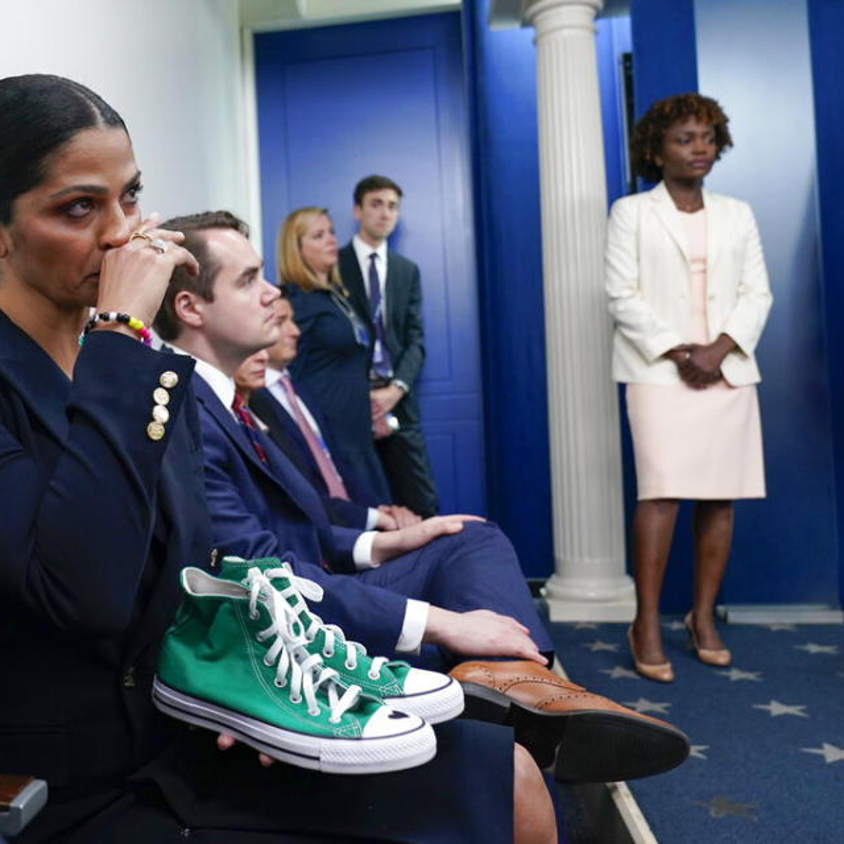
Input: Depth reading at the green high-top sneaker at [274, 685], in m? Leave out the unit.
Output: 1.31
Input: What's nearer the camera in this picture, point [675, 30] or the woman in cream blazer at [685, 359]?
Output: woman in cream blazer at [685, 359]
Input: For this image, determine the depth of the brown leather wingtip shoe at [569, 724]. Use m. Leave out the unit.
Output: 1.56
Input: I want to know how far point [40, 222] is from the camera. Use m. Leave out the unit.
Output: 1.47
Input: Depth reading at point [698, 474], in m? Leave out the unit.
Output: 3.26
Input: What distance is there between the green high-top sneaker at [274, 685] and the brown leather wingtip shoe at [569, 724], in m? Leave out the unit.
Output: 0.42
